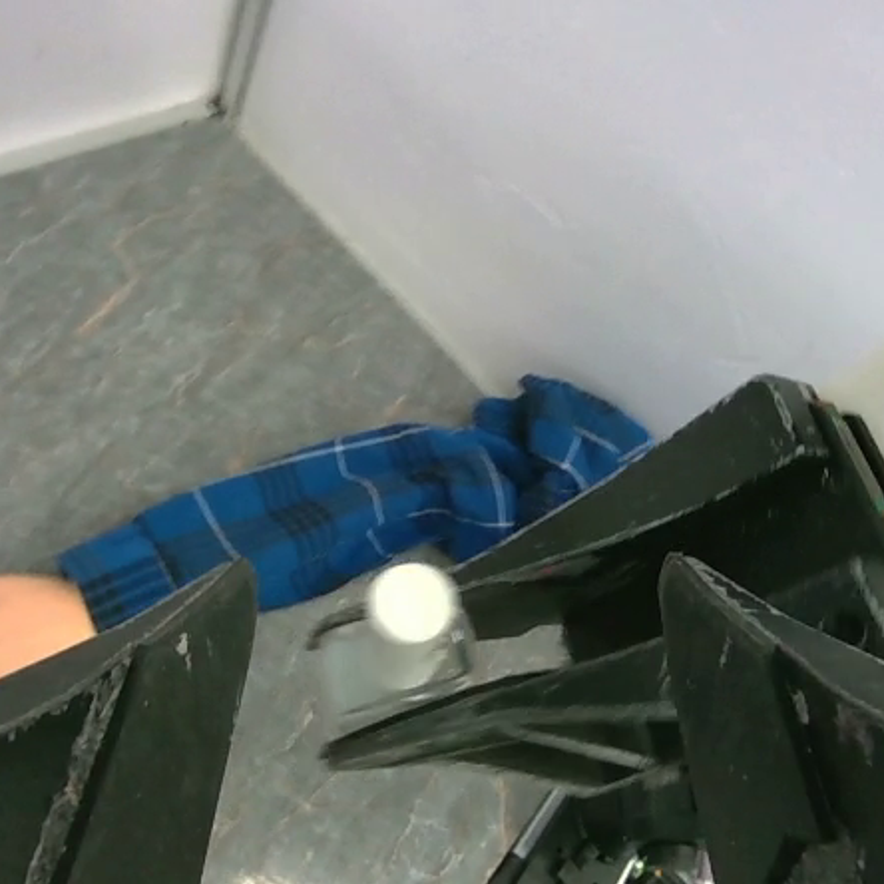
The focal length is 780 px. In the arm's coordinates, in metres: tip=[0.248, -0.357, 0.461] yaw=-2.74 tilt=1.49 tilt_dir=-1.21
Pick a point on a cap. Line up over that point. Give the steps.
Cap: at (411, 600)
Where the gripper would land: (459, 577)
Gap right in the picture ≈ -0.008 m
Gap up in the picture ≈ -0.005 m
Picture right, in the arm's axes = (cos(yaw), sin(yaw)) = (cos(-2.74), sin(-2.74)) = (-0.920, -0.391)
Picture up, in the arm's axes = (-sin(yaw), cos(yaw)) = (0.391, -0.920)
Move = gap right × picture right + gap up × picture up = -0.008 × (-0.920, -0.391) + (-0.005) × (0.391, -0.920) = (0.005, 0.008) m
Target = tip + move = (0.248, -0.357) + (0.005, 0.008) = (0.253, -0.349) m
Length of the move = √(0.005² + 0.008²) = 0.009 m
Already lined up (within 0.02 m)? 0.009 < 0.02, so yes
